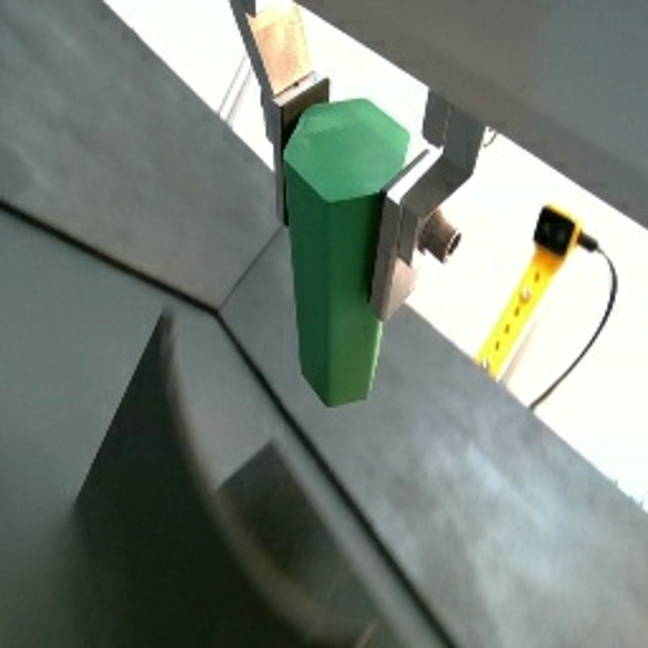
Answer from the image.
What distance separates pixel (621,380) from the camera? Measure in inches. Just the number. 17.5
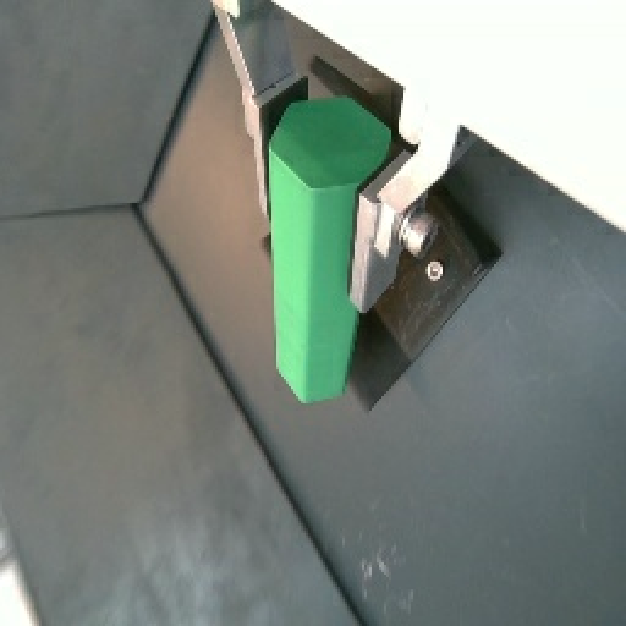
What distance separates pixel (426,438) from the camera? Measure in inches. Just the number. 10.5
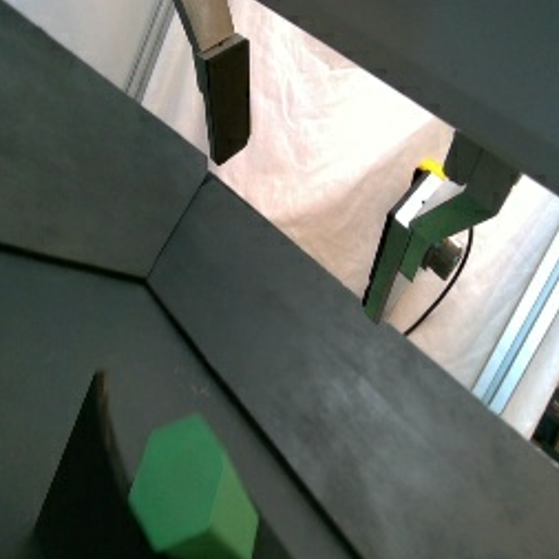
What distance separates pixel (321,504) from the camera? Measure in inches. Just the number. 13.1
